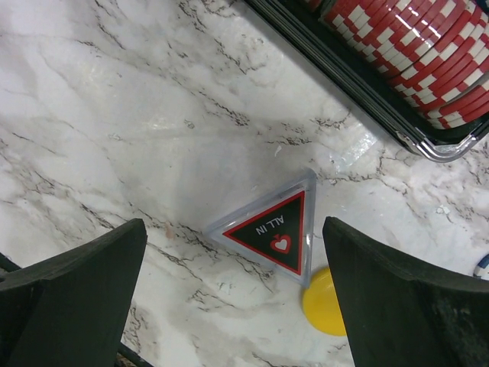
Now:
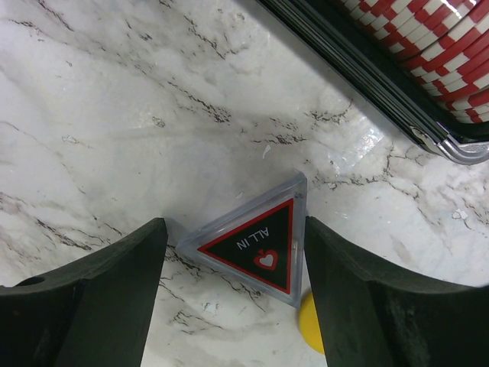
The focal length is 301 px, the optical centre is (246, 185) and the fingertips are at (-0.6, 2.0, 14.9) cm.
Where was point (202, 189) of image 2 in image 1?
[222, 181]
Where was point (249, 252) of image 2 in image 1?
[266, 237]
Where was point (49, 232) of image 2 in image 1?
[91, 216]
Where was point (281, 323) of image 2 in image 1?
[287, 303]
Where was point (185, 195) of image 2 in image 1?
[208, 186]
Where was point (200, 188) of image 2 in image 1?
[221, 181]
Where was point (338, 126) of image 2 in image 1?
[339, 131]
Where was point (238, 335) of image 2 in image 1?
[248, 313]
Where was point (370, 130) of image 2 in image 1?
[366, 135]
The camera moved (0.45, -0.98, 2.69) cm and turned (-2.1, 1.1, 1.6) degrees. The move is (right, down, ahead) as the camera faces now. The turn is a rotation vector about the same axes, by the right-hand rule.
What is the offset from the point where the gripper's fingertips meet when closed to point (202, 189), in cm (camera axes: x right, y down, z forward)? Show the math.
Match in image 1: (222, 181)
Lens distortion: small
Corrected for the turn = (222, 181) rotated by (2.1, -1.1, -1.6) degrees = (216, 171)
Parallax in y = 171 - 189 = -18 px
Pixels from centre = 171 - 185 = -14 px
Depth = (focal length * move down - pixels from centre * move ahead) / parallax = (301 * (-0.98) - (-14) * 2.69) / (-18) = (-294.98 - (-37.66)) / (-18) = -257.32 / (-18) = 14.3 cm
Right of the camera = (x - centre x) * depth / focal length = (202 - 246) * 14.3 / 301 = -2.1 cm
Down from the camera = (y - centre y) * depth / focal length = (189 - 185) * 14.3 / 301 = 0.2 cm
From the fingertips = (right, down, depth) - fingertips = (-2.1, 0.2, 14.3) - (-0.6, 2.0, 14.9) = (-1.5, -1.8, -0.6) cm
Would the fingertips close on that exact spot? maybe
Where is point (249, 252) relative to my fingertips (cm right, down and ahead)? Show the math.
Match in image 1: (266, 237)
Lens distortion: small
Corrected for the turn = (266, 237) rotated by (2.1, -1.1, -1.6) degrees = (261, 225)
Parallax in y = 225 - 252 = -27 px
Pixels from centre = 225 - 185 = 40 px
Depth = (focal length * move down - pixels from centre * move ahead) / parallax = (301 * (-0.98) - 40 * 2.69) / (-27) = (-294.98 - 107.6) / (-27) = -402.58 / (-27) = 14.9 cm
Right of the camera = (x - centre x) * depth / focal length = (249 - 246) * 14.9 / 301 = 0.1 cm
Down from the camera = (y - centre y) * depth / focal length = (252 - 185) * 14.9 / 301 = 3.3 cm
From the fingertips = (right, down, depth) - fingertips = (0.1, 3.3, 14.9) - (-0.6, 2.0, 14.9) = (0.7, 1.3, 0.0) cm
Would the fingertips close on that exact spot? yes
